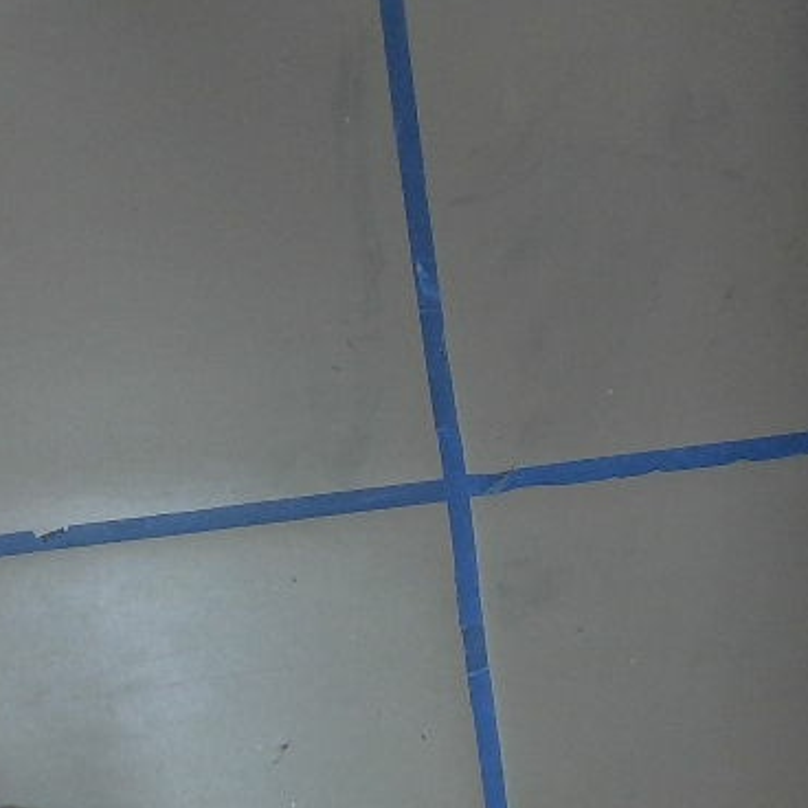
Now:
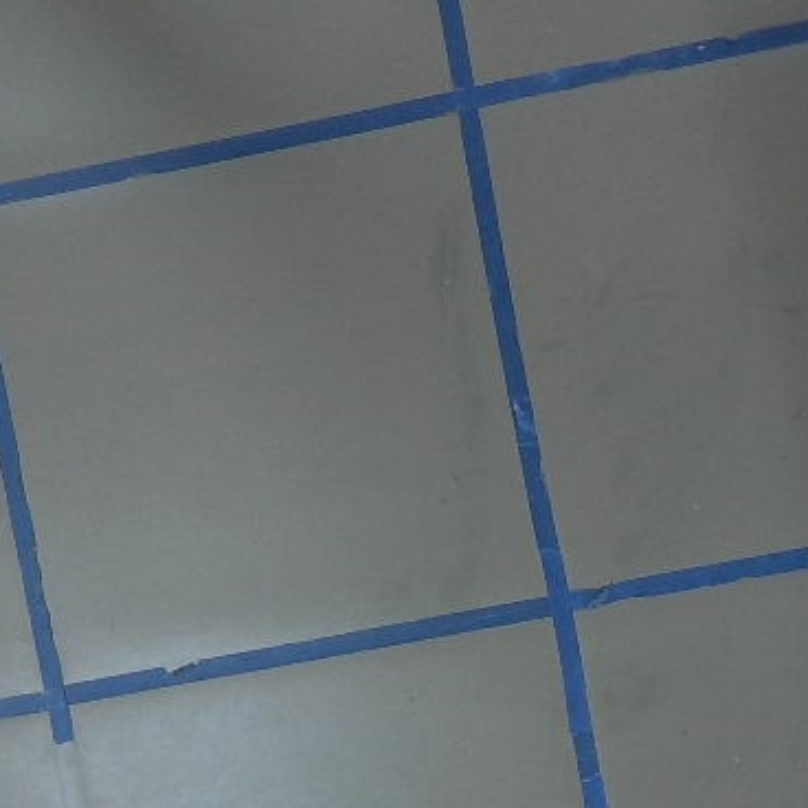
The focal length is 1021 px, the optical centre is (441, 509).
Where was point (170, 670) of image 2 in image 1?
[39, 535]
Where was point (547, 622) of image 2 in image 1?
[441, 507]
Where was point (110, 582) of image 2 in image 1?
out of view
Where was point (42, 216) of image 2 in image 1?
out of view
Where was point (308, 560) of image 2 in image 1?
[187, 426]
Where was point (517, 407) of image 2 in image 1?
[420, 268]
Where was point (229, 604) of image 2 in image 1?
[102, 468]
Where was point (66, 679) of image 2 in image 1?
out of view
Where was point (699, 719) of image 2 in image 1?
[597, 617]
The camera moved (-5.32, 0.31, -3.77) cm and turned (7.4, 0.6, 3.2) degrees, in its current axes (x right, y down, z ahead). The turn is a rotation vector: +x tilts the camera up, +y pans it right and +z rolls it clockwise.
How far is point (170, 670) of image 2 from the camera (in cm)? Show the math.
Match in image 1: (39, 535)
Lens distortion: small
Corrected for the turn = (39, 535) rotated by (-7.4, -0.6, -3.2) degrees = (27, 692)
Disparity in x = 27 - 170 = -143 px
Pixels from centre = 27 - 441 = -414 px
Depth = (focal length · move right - pixels from centre · move ahead) / disparity = (1021 · (-5.32) - (-414) · (-3.77)) / (-143) = (-5431.72 - 1560.78) / (-143) = -6992.5 / (-143) = 48.9 cm
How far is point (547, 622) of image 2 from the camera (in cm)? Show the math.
Match in image 1: (441, 507)
Lens distortion: small
Corrected for the turn = (441, 507) rotated by (-7.4, -0.6, -3.2) degrees = (434, 640)
Disparity in x = 434 - 547 = -113 px
Pixels from centre = 434 - 441 = -7 px
Depth = (focal length · move right - pixels from centre · move ahead) / disparity = (1021 · (-5.32) - (-7) · (-3.77)) / (-113) = (-5431.72 - 26.39) / (-113) = -5458.11 / (-113) = 48.3 cm
